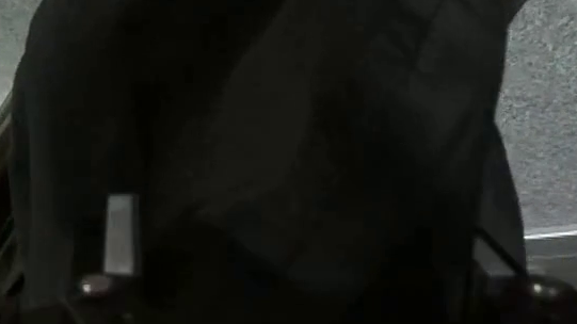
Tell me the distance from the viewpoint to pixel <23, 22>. 11.2 ft
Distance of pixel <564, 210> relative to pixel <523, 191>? 0.5 ft
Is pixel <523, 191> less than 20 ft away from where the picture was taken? yes
